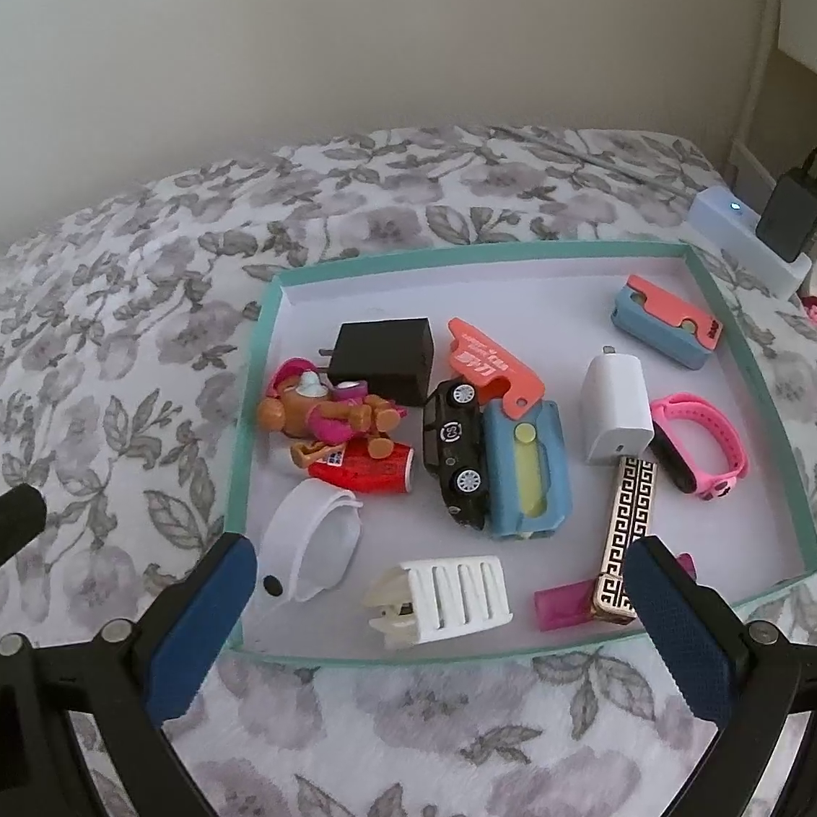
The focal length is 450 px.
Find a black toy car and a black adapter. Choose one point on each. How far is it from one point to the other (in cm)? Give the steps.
Black toy car: pixel (454, 434), depth: about 20.2 cm
Black adapter: pixel (787, 203), depth: about 22.6 cm
Difference across the image: about 30.0 cm
Depth difference = 22.6 - 20.2 = 2.4 cm
Distance = sqrt(difference across the image^2 + depth difference^2) = sqrt(30.0^2 + 2.4^2) = 30.1 cm
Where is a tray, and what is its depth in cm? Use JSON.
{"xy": [538, 296], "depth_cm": 28.1}
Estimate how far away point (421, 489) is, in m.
0.222
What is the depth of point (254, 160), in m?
0.434
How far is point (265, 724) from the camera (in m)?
0.167
